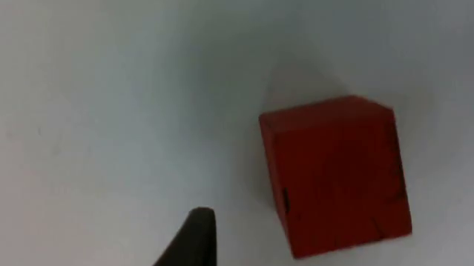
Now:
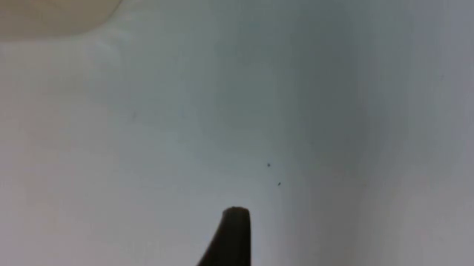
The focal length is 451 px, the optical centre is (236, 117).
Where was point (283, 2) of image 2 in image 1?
[267, 8]
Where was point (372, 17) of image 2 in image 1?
[394, 75]
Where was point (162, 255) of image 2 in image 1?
out of view
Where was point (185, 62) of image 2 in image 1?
[78, 61]
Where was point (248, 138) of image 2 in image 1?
[150, 209]
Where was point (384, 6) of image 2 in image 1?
[419, 63]
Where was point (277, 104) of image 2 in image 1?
[210, 168]
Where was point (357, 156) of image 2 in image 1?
out of view
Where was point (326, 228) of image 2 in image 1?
out of view
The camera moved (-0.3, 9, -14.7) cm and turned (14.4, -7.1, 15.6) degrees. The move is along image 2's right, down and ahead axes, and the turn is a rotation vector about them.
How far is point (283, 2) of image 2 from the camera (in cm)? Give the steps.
Match in image 1: (267, 8)
Lens distortion: small
Corrected for the turn = (267, 8) rotated by (-14.4, 7.1, -15.6) degrees = (307, 110)
Disparity in y = 110 - 2 = 108 px
Pixels from centre = 110 - 117 = -7 px
Depth = (focal length × move down - pixels from centre × move ahead) / disparity = (451 × 9 - (-7) × (-14.7)) / 108 = (4059 - 102.9) / 108 = 3956.1 / 108 = 36.6 cm
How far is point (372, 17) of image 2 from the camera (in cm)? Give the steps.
Match in image 1: (394, 75)
Lens distortion: small
Corrected for the turn = (394, 75) rotated by (-14.4, 7.1, -15.6) degrees = (456, 137)
Disparity in y = 137 - 17 = 120 px
Pixels from centre = 137 - 117 = 20 px
Depth = (focal length × move down - pixels from centre × move ahead) / disparity = (451 × 9 - 20 × (-14.7)) / 120 = (4059 - (-294)) / 120 = 4353 / 120 = 36.3 cm
